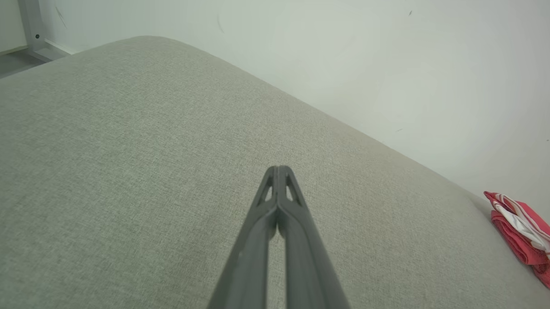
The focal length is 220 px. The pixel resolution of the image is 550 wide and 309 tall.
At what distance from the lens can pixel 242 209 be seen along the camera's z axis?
0.200 meters

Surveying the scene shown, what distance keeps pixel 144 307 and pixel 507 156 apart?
2.964 ft

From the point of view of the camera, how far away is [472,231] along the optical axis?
351 millimetres

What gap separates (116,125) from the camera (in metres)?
0.209

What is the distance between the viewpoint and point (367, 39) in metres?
0.501

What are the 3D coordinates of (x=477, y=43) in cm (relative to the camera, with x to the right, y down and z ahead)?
(45.6, -25.1, 47.2)

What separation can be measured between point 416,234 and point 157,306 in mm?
285

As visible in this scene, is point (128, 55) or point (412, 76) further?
point (412, 76)

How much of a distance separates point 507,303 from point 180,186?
1.402 ft

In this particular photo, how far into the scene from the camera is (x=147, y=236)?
0.522 feet

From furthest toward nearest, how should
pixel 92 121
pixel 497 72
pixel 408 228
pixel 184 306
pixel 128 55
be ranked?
1. pixel 497 72
2. pixel 128 55
3. pixel 408 228
4. pixel 92 121
5. pixel 184 306

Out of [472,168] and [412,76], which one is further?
[472,168]

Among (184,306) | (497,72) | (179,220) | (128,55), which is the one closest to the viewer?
(184,306)

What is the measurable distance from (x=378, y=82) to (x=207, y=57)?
0.415 m

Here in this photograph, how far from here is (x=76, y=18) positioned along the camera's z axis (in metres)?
0.561

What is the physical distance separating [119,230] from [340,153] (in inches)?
10.94

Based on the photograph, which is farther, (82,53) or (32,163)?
(82,53)

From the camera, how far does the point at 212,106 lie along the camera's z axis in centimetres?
28.3

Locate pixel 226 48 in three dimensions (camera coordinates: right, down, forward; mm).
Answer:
(-126, -273, 556)

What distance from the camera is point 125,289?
0.447ft

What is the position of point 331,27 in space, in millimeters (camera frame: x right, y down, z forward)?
(128, -294, 497)

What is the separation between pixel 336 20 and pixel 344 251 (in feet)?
1.600

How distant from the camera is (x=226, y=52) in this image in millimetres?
562
